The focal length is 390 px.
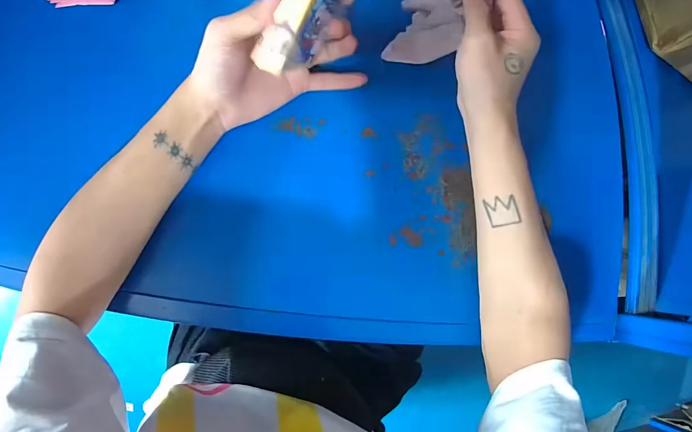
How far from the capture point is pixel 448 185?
34.8 cm

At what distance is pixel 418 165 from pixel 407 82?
8.0 cm

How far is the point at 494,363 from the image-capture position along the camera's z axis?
309mm

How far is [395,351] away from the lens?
0.545 m

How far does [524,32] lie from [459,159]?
138 millimetres

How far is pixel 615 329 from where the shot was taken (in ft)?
1.252

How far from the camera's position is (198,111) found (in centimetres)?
25.8

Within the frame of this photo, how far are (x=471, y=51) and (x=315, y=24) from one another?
0.368 feet

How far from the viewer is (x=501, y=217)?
289 mm

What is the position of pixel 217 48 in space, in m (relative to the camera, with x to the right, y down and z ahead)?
(-0.085, -0.115, 0.235)

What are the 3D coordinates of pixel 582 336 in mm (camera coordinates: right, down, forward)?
(282, 138, 378)

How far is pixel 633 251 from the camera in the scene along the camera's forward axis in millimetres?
386

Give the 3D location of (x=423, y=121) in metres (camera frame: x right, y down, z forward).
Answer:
(0.072, -0.086, 0.345)

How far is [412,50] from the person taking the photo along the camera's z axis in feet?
0.999

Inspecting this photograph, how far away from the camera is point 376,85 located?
33.7 centimetres

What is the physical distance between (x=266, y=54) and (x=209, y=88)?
0.193ft
